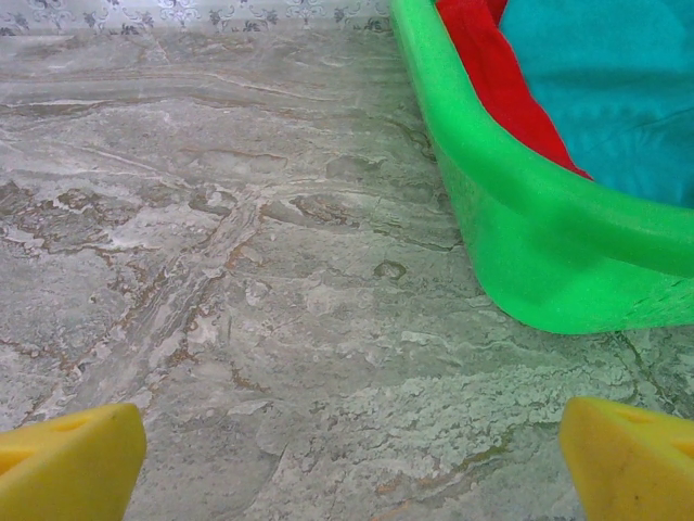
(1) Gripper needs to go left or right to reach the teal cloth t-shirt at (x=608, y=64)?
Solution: right
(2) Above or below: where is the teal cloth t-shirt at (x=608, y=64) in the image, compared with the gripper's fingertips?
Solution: above
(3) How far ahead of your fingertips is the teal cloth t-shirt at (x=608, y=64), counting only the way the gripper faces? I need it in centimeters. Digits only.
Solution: 13.8
